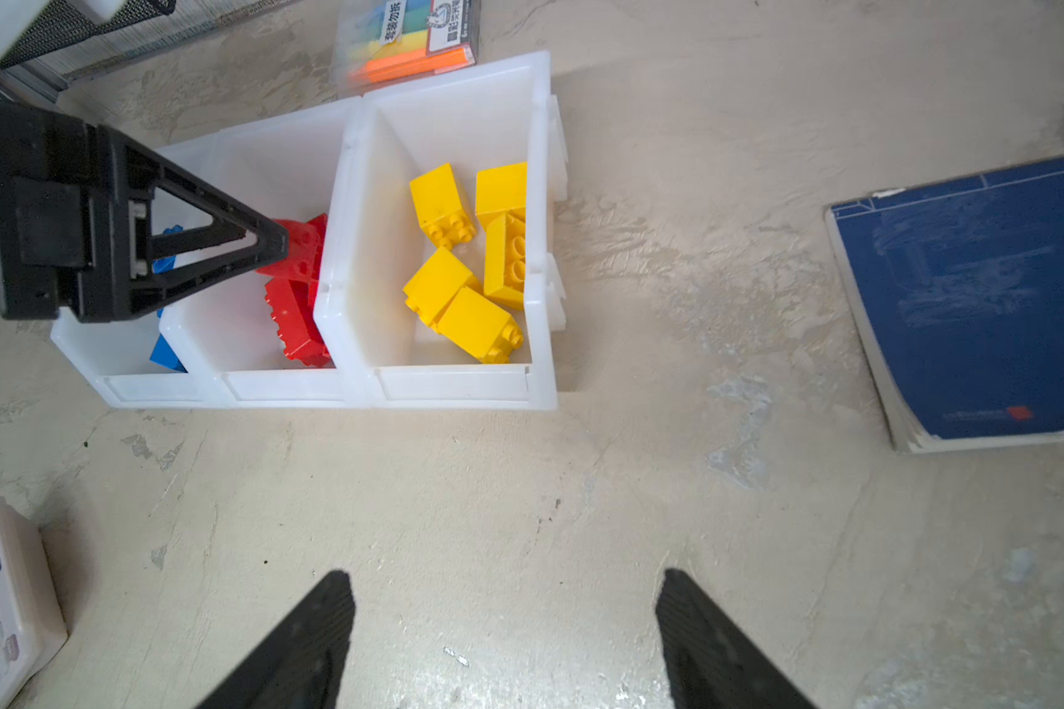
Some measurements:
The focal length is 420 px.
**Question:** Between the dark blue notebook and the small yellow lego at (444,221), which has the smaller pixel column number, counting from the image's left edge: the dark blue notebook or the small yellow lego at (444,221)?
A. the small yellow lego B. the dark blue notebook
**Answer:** A

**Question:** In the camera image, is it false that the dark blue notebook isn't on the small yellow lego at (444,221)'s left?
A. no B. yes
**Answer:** A

